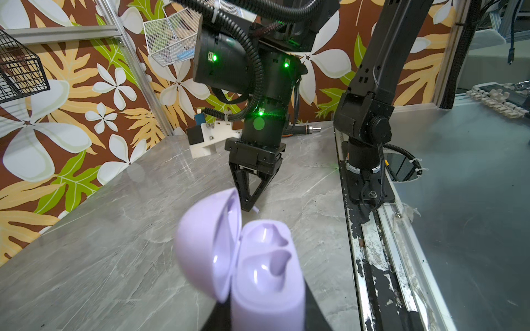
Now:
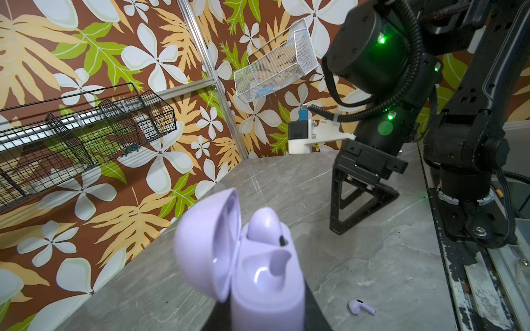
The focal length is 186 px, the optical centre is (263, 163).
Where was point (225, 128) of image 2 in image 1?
[139, 97]
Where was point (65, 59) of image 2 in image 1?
out of view
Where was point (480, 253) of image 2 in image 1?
[372, 212]
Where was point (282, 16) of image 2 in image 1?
out of view
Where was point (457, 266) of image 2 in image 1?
[356, 226]
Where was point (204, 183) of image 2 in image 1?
[111, 165]
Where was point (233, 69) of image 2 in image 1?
[144, 20]
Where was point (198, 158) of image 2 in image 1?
[99, 133]
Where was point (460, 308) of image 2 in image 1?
[356, 260]
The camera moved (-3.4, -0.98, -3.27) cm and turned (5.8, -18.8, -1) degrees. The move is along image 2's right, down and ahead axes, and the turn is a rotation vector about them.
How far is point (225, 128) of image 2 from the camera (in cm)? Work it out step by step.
In image 1: (139, 97)
Lens distortion: small
Without the rotation = (139, 97) rotated by (-5.8, 18.8, 1) degrees = (216, 124)
Disparity in x = 216 - 225 = -9 px, too small to triangulate
Depth ≈ 94.1 cm
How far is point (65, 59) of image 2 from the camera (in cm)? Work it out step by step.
In image 1: out of view, so can't triangulate
Depth ≈ 48.9 cm
